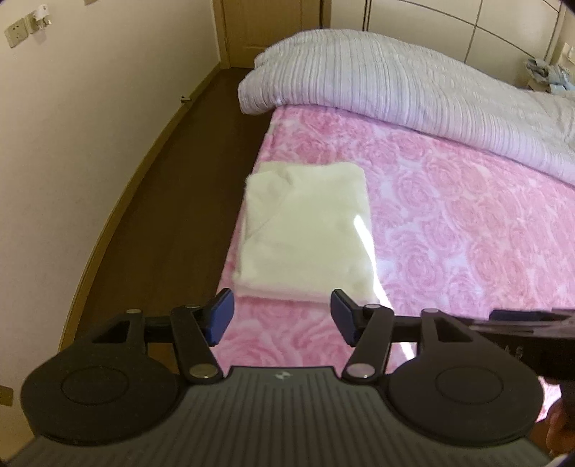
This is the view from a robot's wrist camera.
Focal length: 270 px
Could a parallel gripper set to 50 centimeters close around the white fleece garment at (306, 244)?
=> yes
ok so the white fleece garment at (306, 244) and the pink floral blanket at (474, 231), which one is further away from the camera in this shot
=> pink floral blanket
